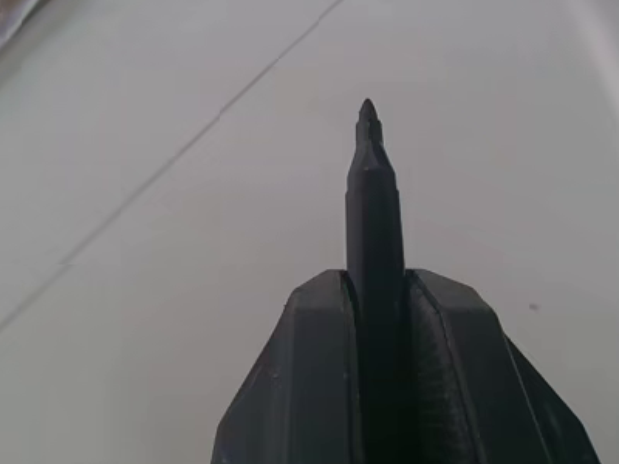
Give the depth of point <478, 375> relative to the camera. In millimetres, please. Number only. 65
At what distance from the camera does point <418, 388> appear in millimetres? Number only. 77
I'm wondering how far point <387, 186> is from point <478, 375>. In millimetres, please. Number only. 40
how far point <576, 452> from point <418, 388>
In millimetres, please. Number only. 21
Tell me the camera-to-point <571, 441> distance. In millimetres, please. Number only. 62
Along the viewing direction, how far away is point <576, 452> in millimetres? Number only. 61
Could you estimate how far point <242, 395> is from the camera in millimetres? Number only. 70
